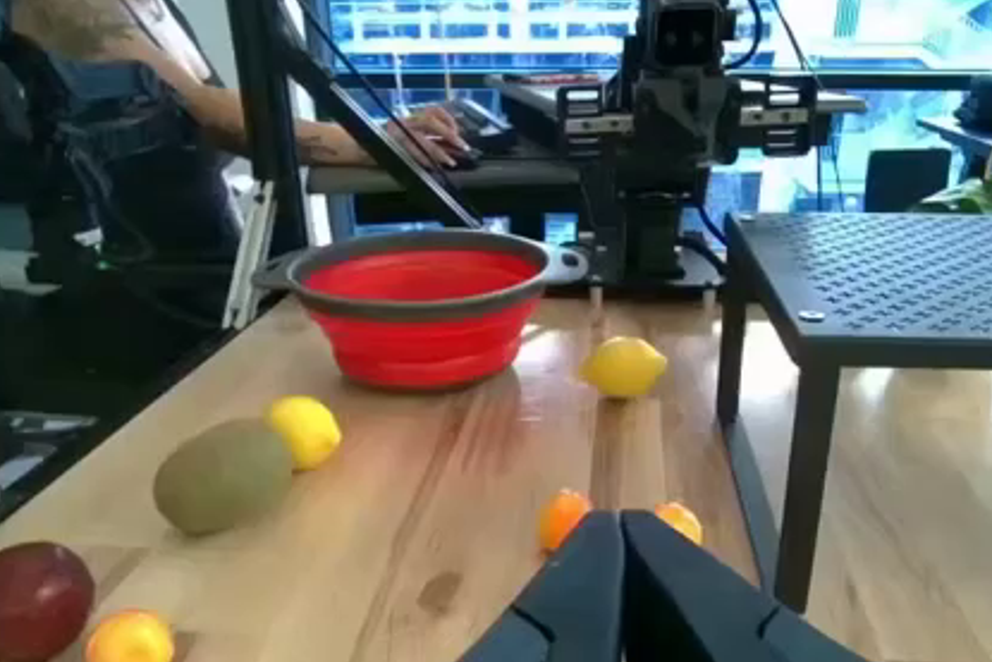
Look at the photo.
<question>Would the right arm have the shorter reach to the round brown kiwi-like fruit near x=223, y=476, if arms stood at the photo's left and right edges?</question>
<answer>no</answer>
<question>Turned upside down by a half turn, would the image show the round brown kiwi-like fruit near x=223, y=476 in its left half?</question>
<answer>no</answer>
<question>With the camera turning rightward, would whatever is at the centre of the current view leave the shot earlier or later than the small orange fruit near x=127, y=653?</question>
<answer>later</answer>
